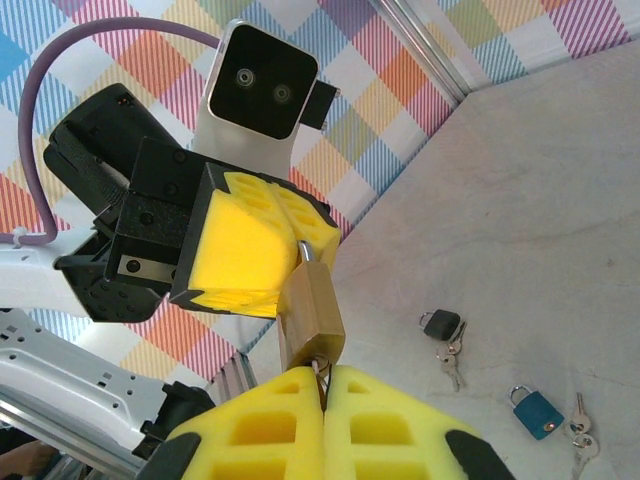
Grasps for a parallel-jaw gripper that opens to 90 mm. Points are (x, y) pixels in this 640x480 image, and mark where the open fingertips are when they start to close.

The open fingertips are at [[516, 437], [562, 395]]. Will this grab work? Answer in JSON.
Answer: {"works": true}

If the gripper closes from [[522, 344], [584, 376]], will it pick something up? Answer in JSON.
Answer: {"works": false, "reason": "misses"}

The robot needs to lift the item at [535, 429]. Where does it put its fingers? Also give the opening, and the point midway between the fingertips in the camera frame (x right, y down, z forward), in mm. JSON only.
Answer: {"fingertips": [[515, 438], [565, 396]], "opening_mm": 47, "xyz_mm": [163, 127, 282]}

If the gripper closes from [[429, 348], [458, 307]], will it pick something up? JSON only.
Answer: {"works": true}

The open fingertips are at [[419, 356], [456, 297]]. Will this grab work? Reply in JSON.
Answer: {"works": true}

